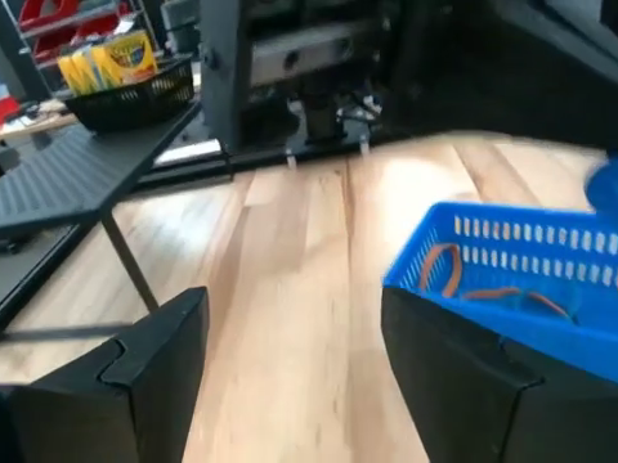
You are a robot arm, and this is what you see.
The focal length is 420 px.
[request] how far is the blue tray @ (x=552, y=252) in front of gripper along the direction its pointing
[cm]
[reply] About 18.3 cm.
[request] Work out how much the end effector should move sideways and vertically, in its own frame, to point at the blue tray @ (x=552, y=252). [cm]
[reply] Go 20.3 cm right and 5.9 cm down.
